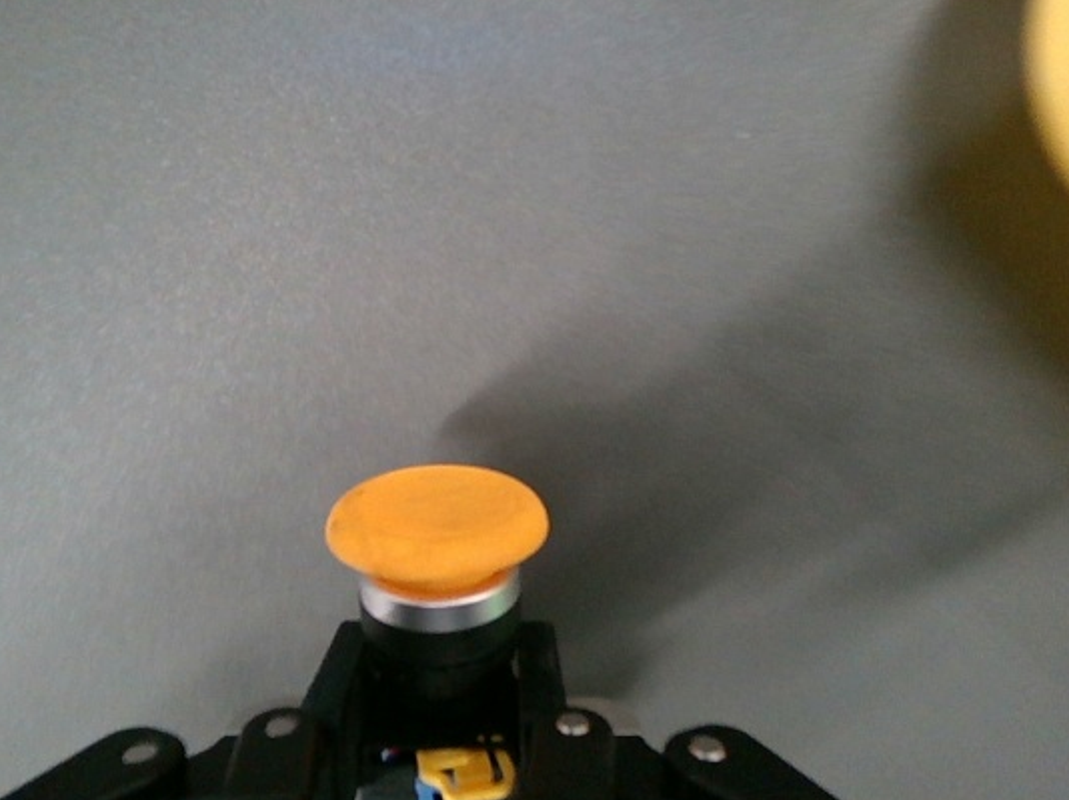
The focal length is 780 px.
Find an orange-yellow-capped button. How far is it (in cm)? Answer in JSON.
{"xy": [431, 531], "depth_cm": 12.9}
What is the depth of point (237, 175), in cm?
14.5
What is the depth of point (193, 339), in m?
0.155
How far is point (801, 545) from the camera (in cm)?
15.9
